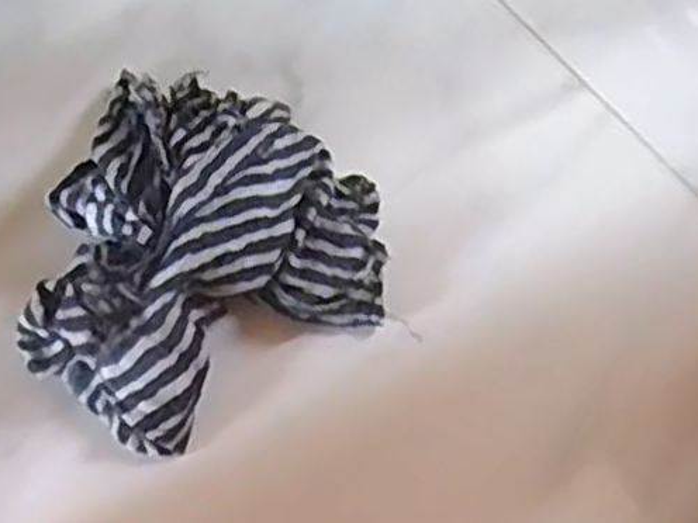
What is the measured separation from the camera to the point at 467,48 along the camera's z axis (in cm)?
56.8

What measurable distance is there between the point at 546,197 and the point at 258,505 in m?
0.225

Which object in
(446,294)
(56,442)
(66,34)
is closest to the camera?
(56,442)

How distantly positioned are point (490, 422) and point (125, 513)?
178 mm

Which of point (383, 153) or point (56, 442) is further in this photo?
point (383, 153)

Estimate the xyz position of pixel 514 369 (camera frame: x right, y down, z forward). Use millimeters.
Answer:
(82, 54, 482)

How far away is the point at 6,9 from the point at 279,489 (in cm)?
32.5

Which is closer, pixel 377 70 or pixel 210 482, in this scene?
pixel 210 482

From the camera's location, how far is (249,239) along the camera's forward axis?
45.6cm

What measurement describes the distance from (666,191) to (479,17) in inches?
6.00

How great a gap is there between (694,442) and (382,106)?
242 mm

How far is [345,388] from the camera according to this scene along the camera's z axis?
18.62 inches

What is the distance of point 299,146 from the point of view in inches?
19.77

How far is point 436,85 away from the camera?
55.6cm

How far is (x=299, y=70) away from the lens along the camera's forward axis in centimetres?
55.2

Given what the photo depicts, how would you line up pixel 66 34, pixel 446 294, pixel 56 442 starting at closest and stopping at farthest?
pixel 56 442, pixel 446 294, pixel 66 34

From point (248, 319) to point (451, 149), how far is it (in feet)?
0.503

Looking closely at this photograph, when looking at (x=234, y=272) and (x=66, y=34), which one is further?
(x=66, y=34)

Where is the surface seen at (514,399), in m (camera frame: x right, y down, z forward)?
(0.081, 0.068, 0.475)

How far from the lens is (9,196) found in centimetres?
50.7

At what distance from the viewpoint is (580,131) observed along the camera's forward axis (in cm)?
54.4

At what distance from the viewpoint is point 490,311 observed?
494 millimetres

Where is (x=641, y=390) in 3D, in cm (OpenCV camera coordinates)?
(14.3, 6.3, 47.5)
